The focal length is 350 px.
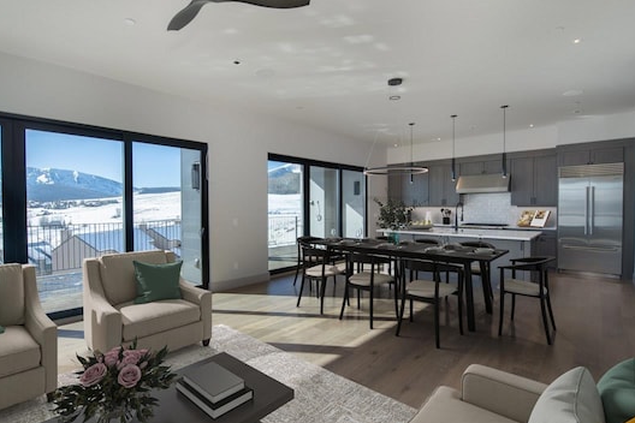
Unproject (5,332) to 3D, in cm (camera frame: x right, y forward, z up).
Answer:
(-231, 241, -89)

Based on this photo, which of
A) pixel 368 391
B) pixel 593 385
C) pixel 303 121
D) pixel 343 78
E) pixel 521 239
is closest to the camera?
pixel 593 385

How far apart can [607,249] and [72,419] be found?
8.06m

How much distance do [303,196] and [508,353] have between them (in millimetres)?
4617

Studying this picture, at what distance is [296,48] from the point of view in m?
3.54

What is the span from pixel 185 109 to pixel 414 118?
13.1 feet

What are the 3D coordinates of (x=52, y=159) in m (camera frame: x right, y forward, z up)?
(-3.11, 3.87, 0.61)

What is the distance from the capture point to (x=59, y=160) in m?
3.94

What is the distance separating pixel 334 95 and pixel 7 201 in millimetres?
4208

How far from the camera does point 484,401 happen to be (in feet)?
5.23

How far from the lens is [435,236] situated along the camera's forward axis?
21.0ft

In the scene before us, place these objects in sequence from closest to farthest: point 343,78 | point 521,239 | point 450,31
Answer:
point 450,31
point 343,78
point 521,239

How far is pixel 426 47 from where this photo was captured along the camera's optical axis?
3.58 m

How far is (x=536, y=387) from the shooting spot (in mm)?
1525

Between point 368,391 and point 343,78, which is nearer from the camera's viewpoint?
point 368,391

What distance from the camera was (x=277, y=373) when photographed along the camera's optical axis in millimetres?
2799

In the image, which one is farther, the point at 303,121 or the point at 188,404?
the point at 303,121

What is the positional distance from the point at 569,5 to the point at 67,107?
5.01 metres

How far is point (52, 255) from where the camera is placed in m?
3.90

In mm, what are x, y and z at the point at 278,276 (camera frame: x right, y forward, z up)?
(-759, 6535, -1248)

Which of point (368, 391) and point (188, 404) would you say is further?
point (368, 391)

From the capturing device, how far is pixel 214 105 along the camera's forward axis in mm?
5378

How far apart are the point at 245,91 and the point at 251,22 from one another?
1.87 m
